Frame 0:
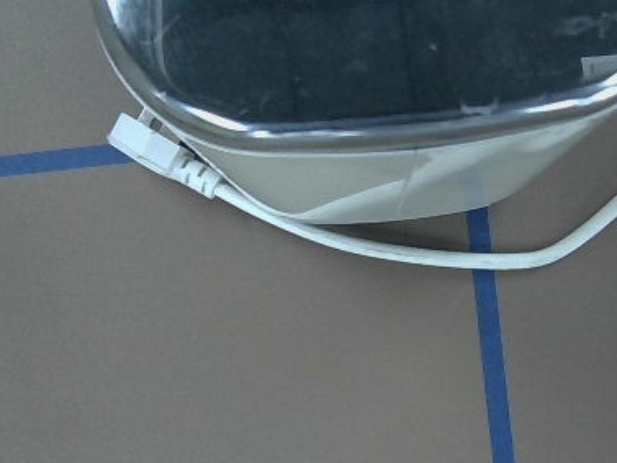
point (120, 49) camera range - 18.8 centimetres
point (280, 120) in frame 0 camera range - 18.3 centimetres
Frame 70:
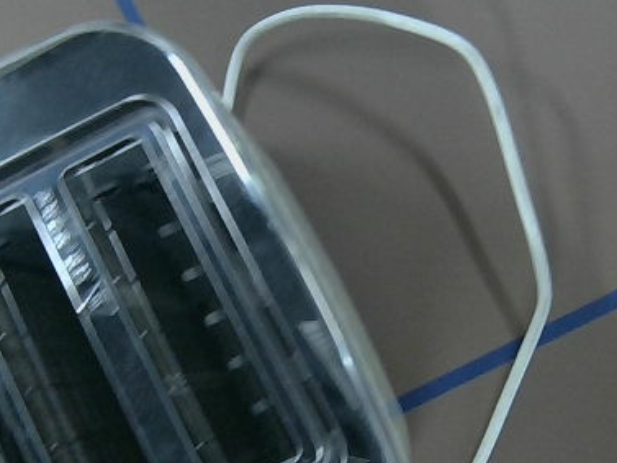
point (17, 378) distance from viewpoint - 30.0 centimetres
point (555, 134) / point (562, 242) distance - 6.6 centimetres
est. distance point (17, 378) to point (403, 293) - 23.3 centimetres
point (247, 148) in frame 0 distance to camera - 18.8 centimetres
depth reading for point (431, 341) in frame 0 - 35.2 centimetres
